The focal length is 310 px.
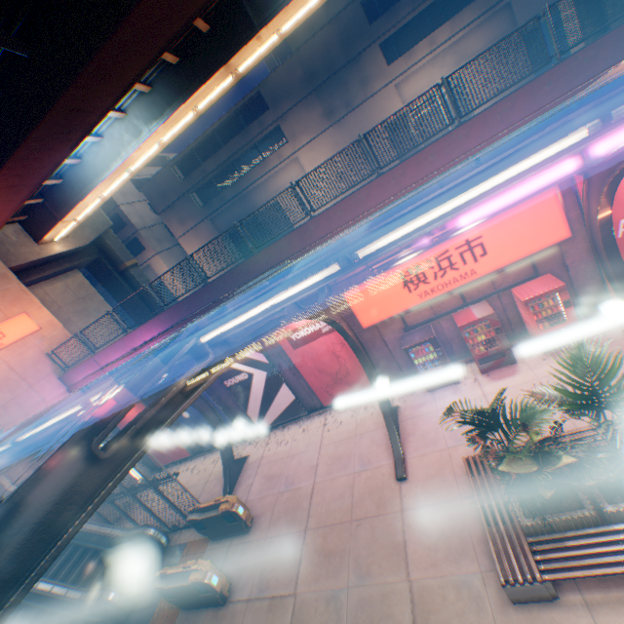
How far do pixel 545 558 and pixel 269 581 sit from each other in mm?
6723

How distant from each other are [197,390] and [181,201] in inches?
1299

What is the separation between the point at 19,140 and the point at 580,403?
636 inches

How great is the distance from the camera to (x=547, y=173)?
8562 mm

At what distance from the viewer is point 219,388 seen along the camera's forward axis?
14117 millimetres

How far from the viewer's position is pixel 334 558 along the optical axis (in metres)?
7.99

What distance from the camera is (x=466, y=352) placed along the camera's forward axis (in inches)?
446

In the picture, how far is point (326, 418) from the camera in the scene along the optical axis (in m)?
13.0

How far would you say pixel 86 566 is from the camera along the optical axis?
39.1ft

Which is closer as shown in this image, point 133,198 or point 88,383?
point 88,383

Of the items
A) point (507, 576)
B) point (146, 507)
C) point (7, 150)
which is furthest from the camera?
point (146, 507)

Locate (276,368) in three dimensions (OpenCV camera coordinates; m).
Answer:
(-1.49, 2.35, 13.09)

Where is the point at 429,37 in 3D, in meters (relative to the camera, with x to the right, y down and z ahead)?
(8.80, -20.55, 23.36)

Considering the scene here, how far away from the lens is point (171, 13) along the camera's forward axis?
342 inches

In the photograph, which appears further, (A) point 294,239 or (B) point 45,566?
(A) point 294,239

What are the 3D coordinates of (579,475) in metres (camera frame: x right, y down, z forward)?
(4.81, 2.93, 5.61)

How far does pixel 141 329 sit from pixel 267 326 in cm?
988

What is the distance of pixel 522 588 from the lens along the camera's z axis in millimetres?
5352

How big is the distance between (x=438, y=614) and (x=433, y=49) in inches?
1255

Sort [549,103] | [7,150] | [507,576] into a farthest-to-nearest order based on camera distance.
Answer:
[7,150] → [549,103] → [507,576]

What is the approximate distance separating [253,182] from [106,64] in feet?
71.1

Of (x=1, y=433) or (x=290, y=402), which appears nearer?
(x=1, y=433)

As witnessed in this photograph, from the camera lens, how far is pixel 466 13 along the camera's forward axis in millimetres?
22469
